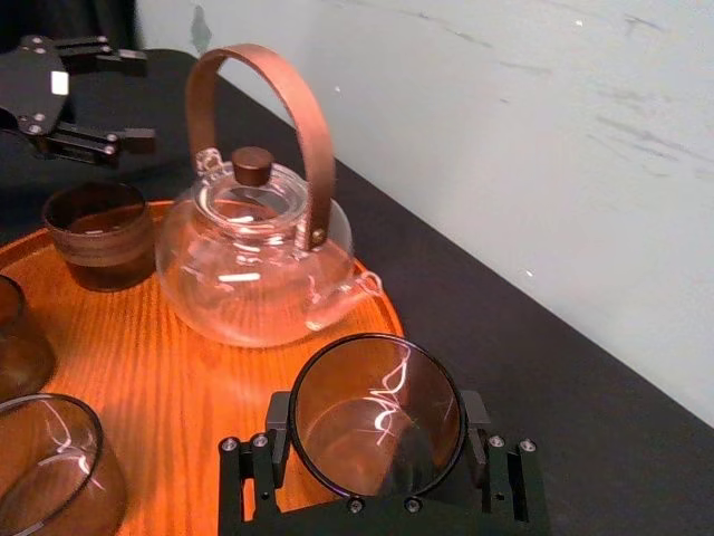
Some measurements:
1. What depth does the camera see point (491,209) at? [centimetres] A rough figure will do. Number only.
41
2. I need to know if the round wooden tray near (191,391) is closer than 20cm to the camera.
no
3. Distance from camera to point (404,99) minus distance to point (281,362): what is it? [centimetres] A rough figure will do. Number only.
13
4. what is distance of point (481,41) to the camera
[centimetres] A rough figure will do. Number only.
36
5. What's the distance to point (567,380) from the camera position? [centimetres] A rough figure will do. Number only.
34
